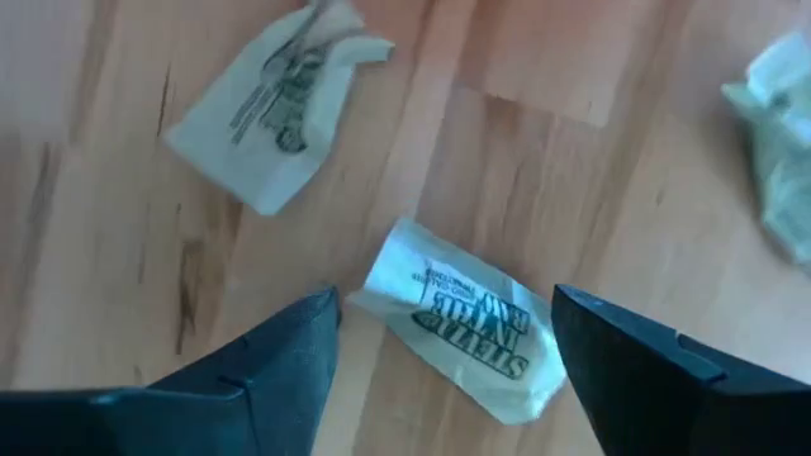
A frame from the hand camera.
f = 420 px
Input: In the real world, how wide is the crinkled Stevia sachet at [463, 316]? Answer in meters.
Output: 0.030
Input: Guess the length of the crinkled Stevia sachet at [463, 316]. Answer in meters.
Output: 0.059
